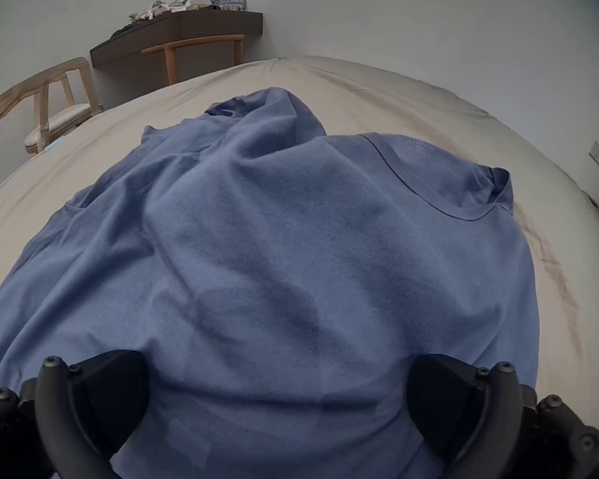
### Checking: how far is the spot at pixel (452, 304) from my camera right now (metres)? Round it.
Approximately 0.12 metres

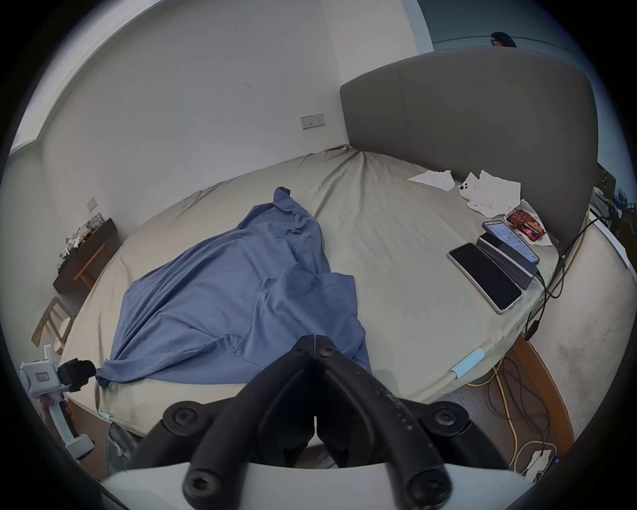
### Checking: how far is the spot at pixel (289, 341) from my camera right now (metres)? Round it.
Approximately 0.22 metres

